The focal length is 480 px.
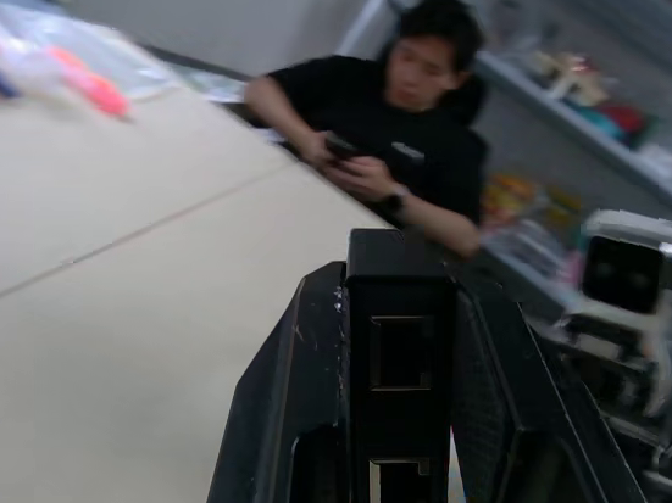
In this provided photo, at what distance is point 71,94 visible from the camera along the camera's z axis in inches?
18.32

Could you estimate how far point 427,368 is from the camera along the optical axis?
8.1 cm

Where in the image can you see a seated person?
[407,134]

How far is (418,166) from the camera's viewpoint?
1.126 m

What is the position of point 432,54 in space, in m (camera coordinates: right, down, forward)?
(0.215, -0.443, 1.065)

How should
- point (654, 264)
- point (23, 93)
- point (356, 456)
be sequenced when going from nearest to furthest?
point (356, 456) → point (654, 264) → point (23, 93)

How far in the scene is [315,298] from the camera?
0.075 metres

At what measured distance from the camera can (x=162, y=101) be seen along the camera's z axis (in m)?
0.597

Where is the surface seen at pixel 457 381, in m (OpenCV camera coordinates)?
(0.020, 0.021, 0.077)

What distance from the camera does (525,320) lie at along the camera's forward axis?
0.071m

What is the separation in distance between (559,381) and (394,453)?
0.033m

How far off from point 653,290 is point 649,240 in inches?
0.92

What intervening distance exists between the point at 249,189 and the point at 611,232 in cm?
40.0

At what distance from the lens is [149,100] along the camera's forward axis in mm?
574

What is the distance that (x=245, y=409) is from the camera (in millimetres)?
63

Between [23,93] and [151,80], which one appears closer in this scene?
[23,93]

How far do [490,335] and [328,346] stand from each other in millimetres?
23

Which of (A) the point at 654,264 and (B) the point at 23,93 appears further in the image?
(B) the point at 23,93
